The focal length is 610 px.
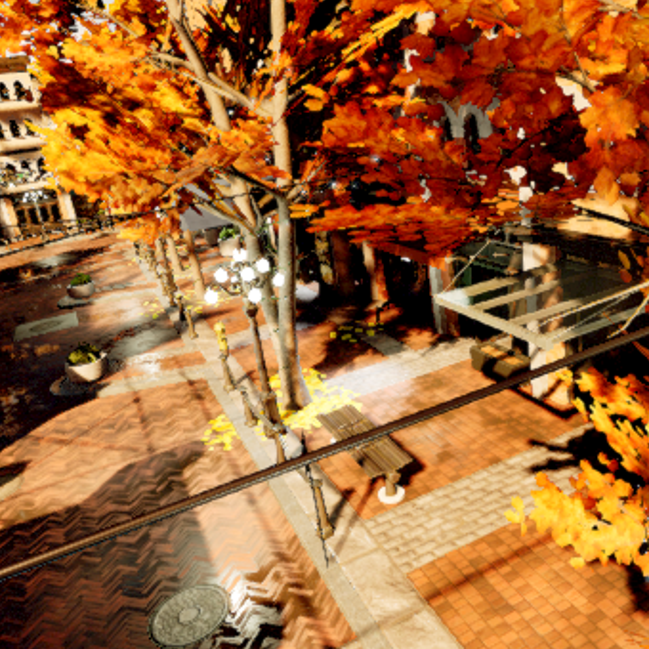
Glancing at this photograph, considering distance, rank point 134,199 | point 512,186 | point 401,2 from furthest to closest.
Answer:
1. point 134,199
2. point 512,186
3. point 401,2

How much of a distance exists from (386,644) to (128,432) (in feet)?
27.1

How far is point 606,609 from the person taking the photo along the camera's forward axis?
6.94m

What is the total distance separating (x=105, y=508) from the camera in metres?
11.0

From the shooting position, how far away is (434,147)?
2714mm

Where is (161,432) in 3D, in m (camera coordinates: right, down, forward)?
(-3.37, 2.21, 13.39)

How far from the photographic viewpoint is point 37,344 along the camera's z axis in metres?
20.9

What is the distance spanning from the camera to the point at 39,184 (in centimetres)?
4501

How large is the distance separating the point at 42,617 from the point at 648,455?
8.27 m

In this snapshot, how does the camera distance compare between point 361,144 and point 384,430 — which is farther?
point 361,144

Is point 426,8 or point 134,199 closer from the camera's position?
point 426,8

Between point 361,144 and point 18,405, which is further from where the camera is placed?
point 18,405

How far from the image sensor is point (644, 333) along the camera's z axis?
1.97 metres

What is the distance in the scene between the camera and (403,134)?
2705mm

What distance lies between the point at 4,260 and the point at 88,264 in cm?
895

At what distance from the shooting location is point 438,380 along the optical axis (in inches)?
517

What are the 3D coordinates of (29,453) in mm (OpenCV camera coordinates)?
(-6090, 2627, 13549)

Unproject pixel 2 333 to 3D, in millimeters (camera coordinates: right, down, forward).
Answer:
(-11357, 193, 22936)

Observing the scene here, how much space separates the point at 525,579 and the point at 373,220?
6.60 m

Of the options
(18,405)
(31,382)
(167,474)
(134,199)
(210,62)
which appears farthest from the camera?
(210,62)

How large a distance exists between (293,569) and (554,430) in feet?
16.5

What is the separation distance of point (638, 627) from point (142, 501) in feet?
25.9

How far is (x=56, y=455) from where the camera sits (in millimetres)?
13248
